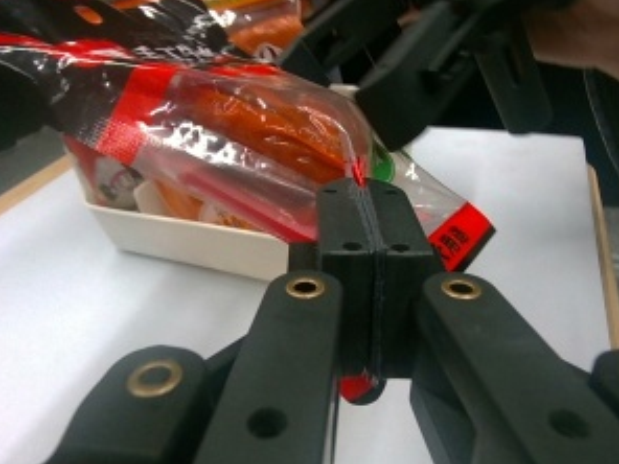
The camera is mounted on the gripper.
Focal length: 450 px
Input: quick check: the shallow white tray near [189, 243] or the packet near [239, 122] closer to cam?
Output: It looks like the packet is nearer.
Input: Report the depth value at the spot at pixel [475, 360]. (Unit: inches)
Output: Depth: 2.4 in.
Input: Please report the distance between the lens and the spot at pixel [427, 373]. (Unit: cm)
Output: It's about 8.2 cm away.
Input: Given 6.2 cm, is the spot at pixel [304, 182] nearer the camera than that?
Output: no
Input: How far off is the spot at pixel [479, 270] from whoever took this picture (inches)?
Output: I'd estimate 12.0 in.
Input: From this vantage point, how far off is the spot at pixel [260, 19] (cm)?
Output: I'd say 30.2 cm.
